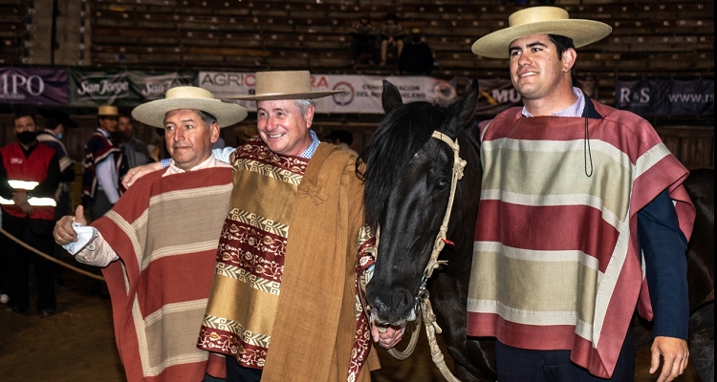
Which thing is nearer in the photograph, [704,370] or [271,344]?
[271,344]

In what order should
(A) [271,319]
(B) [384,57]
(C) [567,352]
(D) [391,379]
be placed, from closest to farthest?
(C) [567,352]
(A) [271,319]
(D) [391,379]
(B) [384,57]

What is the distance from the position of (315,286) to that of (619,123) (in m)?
1.31

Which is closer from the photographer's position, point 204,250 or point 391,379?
point 204,250

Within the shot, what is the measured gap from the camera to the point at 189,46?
19453 millimetres

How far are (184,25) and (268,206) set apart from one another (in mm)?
17661

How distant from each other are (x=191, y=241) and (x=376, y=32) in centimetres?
1542

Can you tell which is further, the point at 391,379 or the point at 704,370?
the point at 391,379

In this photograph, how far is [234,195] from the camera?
3271 mm

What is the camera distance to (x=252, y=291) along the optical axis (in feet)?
10.3

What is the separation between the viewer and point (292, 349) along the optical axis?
305cm

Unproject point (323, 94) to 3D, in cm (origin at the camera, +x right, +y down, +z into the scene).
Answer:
(-15, -41, 323)

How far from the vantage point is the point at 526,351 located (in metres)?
2.68

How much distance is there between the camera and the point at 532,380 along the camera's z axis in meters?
2.68

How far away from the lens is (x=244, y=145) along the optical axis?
3.39 metres

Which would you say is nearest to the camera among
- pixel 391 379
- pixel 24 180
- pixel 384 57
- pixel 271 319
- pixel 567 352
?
pixel 567 352

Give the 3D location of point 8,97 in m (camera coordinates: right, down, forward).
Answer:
(-7.15, -1.90, 15.62)

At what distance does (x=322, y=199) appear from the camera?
10.1 feet

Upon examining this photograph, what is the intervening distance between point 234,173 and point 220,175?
0.11m

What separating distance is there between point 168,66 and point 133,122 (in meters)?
2.44

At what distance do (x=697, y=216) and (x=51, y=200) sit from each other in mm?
6589

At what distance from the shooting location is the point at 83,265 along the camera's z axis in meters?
10.9

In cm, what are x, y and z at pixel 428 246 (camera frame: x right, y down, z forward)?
(26, 20, 279)
